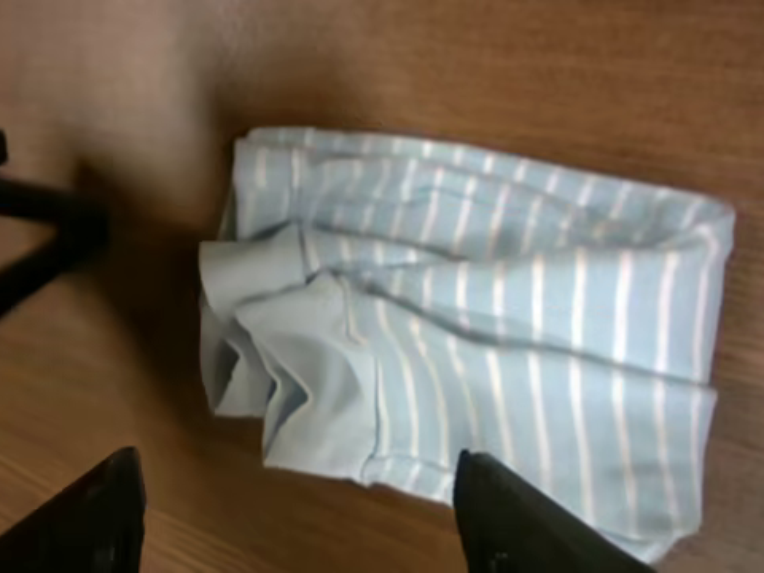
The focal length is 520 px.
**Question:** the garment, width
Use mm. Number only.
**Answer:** 141

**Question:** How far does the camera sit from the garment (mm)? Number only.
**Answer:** 144

